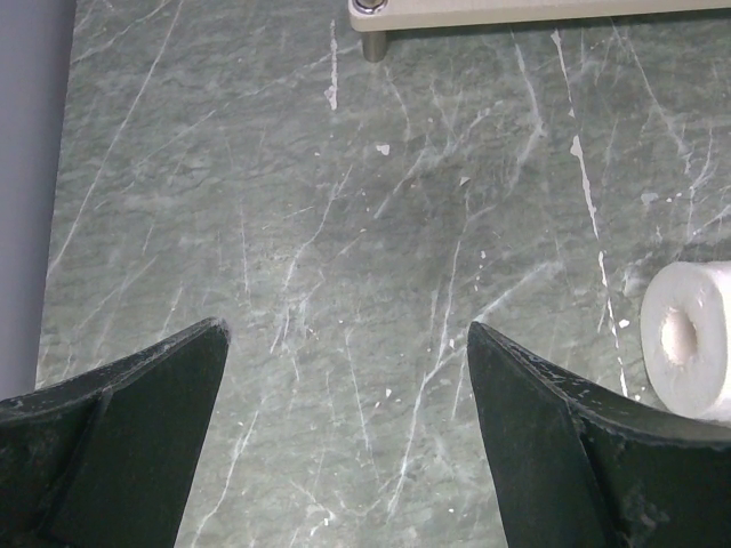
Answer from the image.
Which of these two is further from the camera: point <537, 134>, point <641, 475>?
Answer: Point <537, 134> is farther.
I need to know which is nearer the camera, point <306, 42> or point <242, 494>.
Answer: The closer one is point <242, 494>.
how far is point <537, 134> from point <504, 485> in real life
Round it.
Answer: Roughly 15 inches in a straight line.
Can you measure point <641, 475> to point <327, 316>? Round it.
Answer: Roughly 13 inches.
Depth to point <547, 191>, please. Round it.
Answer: I'd say 16 inches.
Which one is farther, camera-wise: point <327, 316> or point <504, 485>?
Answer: Point <327, 316> is the more distant one.
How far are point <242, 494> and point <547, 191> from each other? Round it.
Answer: Just about 15 inches.
